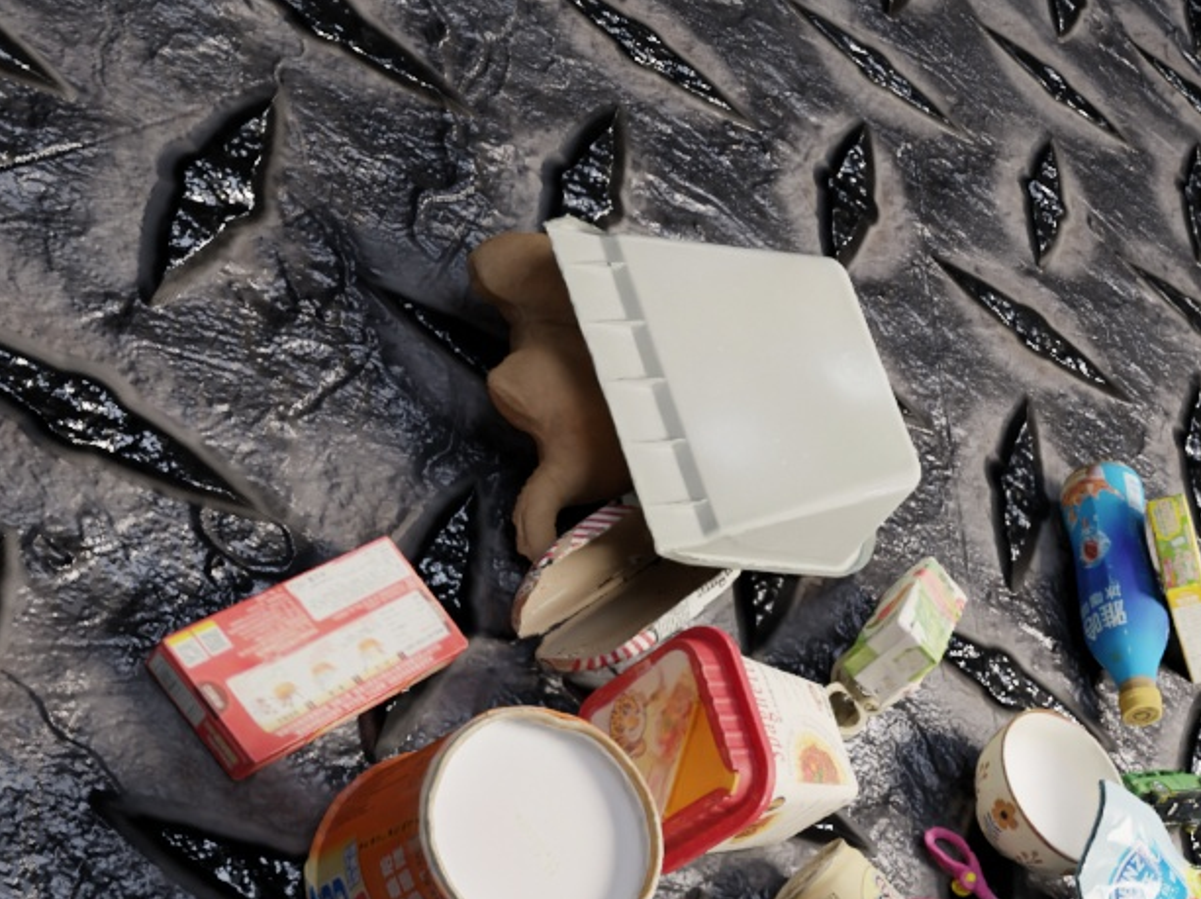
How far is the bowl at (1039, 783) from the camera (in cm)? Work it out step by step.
Edges: (1074, 720), (1006, 858)
Actual size ≈ 10.1 cm
Apparent size = √((1074 - 1006)² + (858 - 720)²) = 154 px
Focal length ≈ 1800 px
Distance = focal length × actual size / apparent size = 1800 × 10.1 / 154 = 118.1 cm
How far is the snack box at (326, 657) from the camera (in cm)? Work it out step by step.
Edges: (182, 718), (425, 583)
Actual size ≈ 14.1 cm
Apparent size = √((425 - 182)² + (718 - 583)²) = 278 px
Distance = focal length × actual size / apparent size = 1800 × 14.1 / 278 = 91.3 cm
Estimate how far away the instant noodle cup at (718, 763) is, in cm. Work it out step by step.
Edges: (670, 638), (780, 843)
Actual size ≈ 12.9 cm
Apparent size = √((780 - 670)² + (843 - 638)²) = 233 px
Distance = focal length × actual size / apparent size = 1800 × 12.9 / 233 = 99.7 cm
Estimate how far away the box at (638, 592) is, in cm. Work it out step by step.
Edges: (641, 511), (518, 636)
Actual size ≈ 10.2 cm
Apparent size = √((641 - 518)² + (636 - 511)²) = 175 px
Distance = focal length × actual size / apparent size = 1800 × 10.2 / 175 = 104.9 cm
